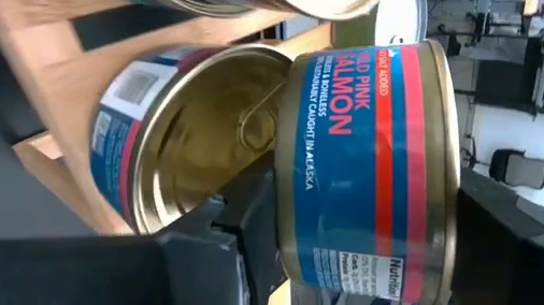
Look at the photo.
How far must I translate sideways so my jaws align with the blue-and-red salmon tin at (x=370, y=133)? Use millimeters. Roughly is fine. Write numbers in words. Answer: Three millimetres right.
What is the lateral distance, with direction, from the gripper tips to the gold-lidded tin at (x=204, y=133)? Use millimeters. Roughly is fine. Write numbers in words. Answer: Forty-seven millimetres left.
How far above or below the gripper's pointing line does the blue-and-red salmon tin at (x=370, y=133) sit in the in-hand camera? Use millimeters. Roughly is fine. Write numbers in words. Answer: Twenty-one millimetres up.
